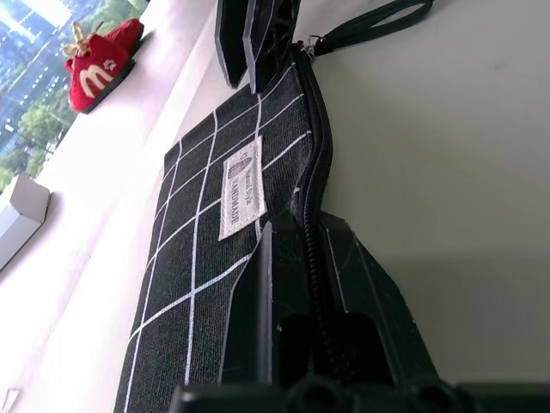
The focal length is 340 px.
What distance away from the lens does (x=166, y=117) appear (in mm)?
310

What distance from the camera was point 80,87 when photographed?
1.648 feet

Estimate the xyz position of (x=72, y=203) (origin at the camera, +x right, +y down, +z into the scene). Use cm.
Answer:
(-21.6, -0.7, 37.1)

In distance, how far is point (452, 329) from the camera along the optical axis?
3.37 inches

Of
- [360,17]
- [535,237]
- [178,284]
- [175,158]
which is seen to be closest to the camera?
[535,237]

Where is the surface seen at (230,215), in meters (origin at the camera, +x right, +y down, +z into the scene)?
(-0.016, 0.002, 0.137)

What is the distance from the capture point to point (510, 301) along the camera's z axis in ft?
0.269

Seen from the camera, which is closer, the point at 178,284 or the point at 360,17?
the point at 178,284

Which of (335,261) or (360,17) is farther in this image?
(360,17)

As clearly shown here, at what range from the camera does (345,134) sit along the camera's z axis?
0.145m

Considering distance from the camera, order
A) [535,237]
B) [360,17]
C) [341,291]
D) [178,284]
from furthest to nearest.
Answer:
1. [360,17]
2. [178,284]
3. [535,237]
4. [341,291]

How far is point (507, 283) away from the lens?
0.084 m

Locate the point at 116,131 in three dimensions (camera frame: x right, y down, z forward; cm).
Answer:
(-18.6, -9.4, 40.8)

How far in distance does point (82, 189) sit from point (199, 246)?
0.293 meters

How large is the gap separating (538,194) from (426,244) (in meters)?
0.031

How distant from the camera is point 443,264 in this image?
9.5 cm

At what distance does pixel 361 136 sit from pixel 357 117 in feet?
0.040

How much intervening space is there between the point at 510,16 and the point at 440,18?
0.029 meters

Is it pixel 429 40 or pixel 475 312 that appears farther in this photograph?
pixel 429 40

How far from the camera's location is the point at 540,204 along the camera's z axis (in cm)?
8.8

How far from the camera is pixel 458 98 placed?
0.395 feet

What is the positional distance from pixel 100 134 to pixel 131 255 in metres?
0.305

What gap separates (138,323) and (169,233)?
0.142ft
